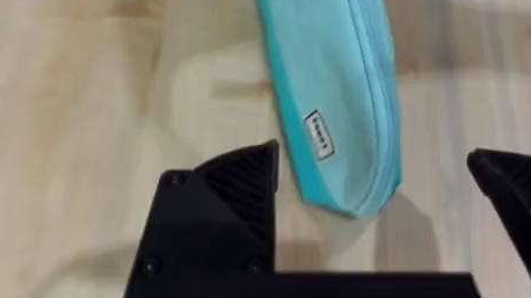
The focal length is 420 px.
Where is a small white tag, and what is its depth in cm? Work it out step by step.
Location: (315, 126)
Opposite edges: (311, 114), (327, 156)
Size in pixels = √((327 − 311)² + (156 − 114)²) = 45 px
Actual size ≈ 3.0 cm
Distance from the camera = focal length × actual size ÷ size in pixels = 420 × 3.0 ÷ 45 = 28.0 cm
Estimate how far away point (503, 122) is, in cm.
35.1
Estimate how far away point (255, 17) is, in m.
0.353
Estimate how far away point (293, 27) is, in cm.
29.2
